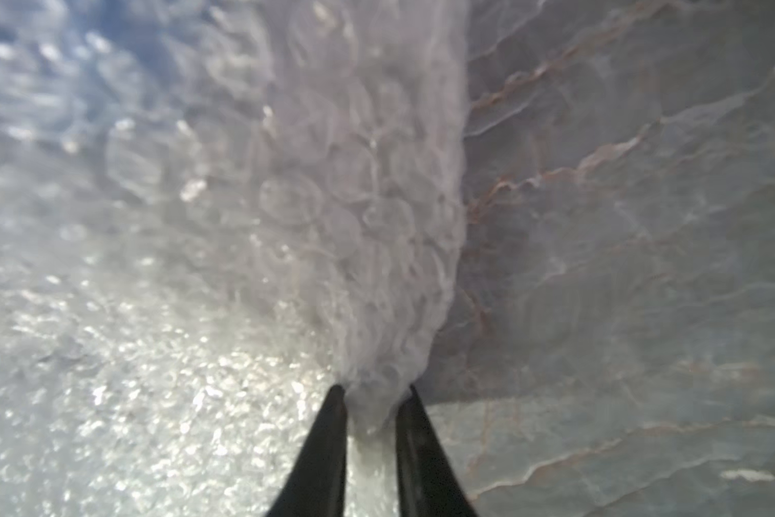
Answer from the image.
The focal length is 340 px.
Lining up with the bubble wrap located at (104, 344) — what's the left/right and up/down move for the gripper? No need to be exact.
Left 3 inches / up 0 inches
